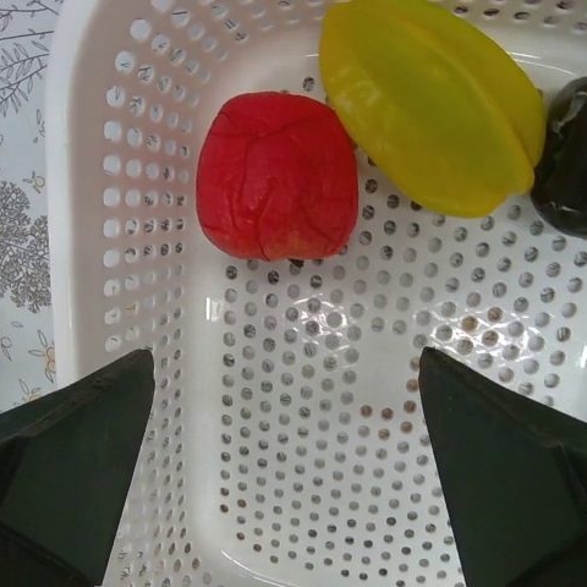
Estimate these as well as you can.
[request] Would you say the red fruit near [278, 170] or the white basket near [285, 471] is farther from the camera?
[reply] the white basket
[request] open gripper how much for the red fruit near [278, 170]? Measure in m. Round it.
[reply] about 0.06 m
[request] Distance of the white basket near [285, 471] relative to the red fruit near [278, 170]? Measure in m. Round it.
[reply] about 0.17 m
